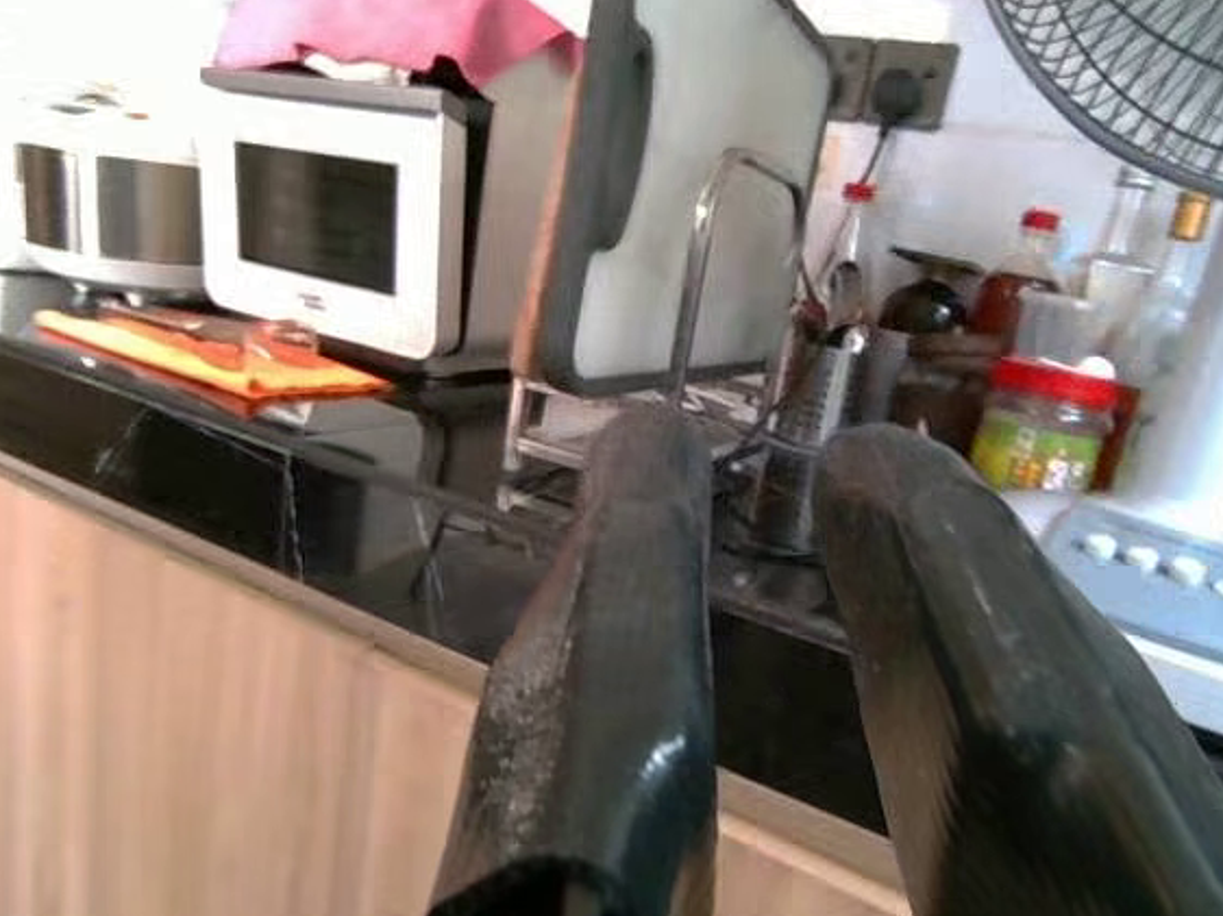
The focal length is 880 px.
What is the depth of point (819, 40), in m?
0.70
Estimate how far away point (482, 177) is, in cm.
79.2
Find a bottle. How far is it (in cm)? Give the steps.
Pixel: (1028, 270)
Opposite edges: (990, 334), (1059, 223)
Size in pixels = √((1059 - 990)² + (334 - 223)²) = 131 px
Actual size ≈ 10.6 cm
Depth = focal length × actual size / size in pixels = 880 × 10.6 / 131 = 71.2 cm
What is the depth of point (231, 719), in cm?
64.0
